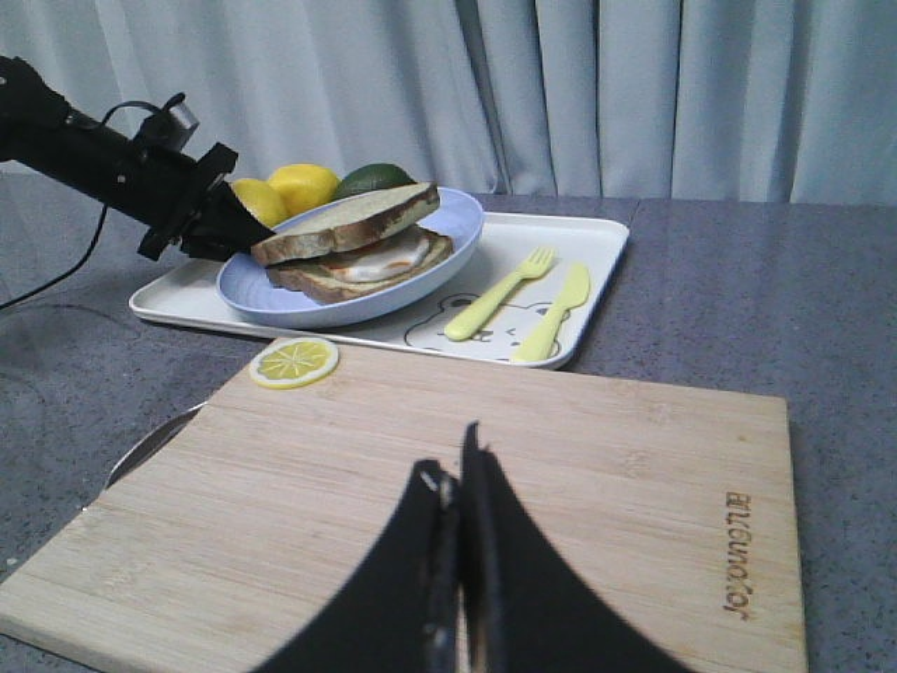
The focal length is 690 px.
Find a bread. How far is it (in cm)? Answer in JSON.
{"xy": [359, 220], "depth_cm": 50.4}
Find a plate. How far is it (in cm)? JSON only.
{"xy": [247, 290], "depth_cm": 55.6}
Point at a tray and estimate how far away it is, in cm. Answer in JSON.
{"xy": [182, 297], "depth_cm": 59.0}
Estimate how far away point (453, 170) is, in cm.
79.4
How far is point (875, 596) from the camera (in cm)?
28.5
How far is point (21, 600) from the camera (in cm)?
29.9
